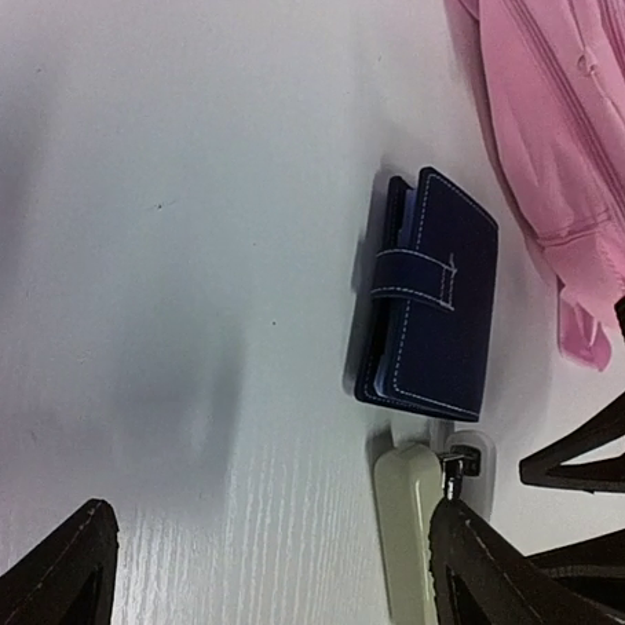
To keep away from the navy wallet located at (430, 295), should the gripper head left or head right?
left
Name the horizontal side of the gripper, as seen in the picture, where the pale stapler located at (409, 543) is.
right
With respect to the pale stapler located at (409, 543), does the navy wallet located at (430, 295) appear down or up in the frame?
up
